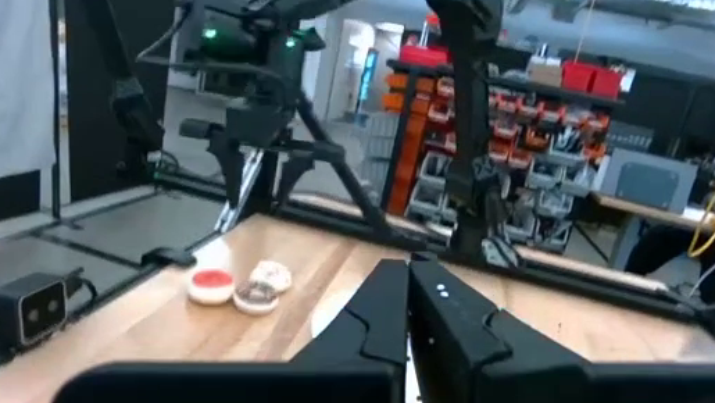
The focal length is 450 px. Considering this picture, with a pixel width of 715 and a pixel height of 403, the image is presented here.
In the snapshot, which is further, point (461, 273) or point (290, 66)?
point (461, 273)

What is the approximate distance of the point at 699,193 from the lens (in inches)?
83.66

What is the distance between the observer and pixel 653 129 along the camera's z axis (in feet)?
12.098

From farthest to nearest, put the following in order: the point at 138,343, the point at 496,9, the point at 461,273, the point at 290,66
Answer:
the point at 461,273, the point at 496,9, the point at 290,66, the point at 138,343

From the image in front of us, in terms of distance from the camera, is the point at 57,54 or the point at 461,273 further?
the point at 57,54

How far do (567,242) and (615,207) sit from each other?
0.297 metres

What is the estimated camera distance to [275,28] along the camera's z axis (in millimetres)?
464

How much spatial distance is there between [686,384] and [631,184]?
239.7cm

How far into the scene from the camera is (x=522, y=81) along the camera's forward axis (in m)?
2.086

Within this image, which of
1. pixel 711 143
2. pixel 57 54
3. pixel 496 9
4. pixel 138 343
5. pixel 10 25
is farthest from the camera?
pixel 711 143

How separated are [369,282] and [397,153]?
254.4 cm

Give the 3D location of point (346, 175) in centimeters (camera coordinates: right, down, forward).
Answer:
(-1.8, -4.2, 73.2)

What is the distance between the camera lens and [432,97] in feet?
8.187

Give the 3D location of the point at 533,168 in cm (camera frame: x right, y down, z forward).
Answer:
(84.5, -15.7, 214.6)

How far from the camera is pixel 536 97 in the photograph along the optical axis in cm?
210.5

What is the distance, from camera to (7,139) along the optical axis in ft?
6.628

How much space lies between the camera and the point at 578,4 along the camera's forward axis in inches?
157.40

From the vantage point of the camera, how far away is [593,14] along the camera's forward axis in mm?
3992

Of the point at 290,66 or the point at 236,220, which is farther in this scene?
the point at 236,220

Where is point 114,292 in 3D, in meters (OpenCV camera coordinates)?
(-0.250, 0.094, 0.468)

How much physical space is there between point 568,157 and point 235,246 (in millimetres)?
1856

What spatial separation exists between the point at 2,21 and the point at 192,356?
219.5 centimetres

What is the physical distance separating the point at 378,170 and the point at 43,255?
1.743 metres
